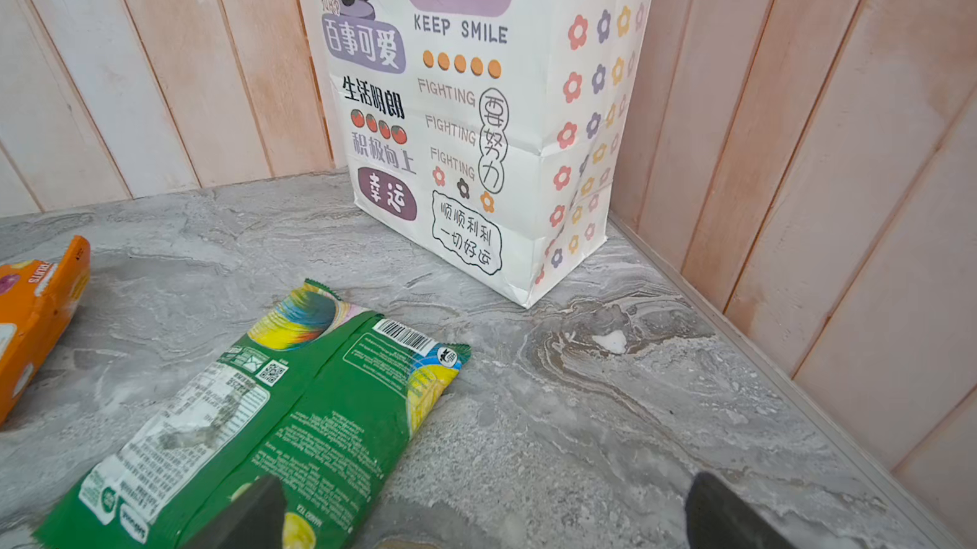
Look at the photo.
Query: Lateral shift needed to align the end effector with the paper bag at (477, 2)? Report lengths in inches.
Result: 0.3 inches left
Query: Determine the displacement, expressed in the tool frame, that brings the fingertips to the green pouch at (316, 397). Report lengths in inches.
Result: 3.5 inches left, 2.5 inches down, 3.8 inches forward
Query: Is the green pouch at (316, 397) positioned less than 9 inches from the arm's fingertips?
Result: yes
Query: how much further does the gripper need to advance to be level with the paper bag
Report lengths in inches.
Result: 7.0 inches
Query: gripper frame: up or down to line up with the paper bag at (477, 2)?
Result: up
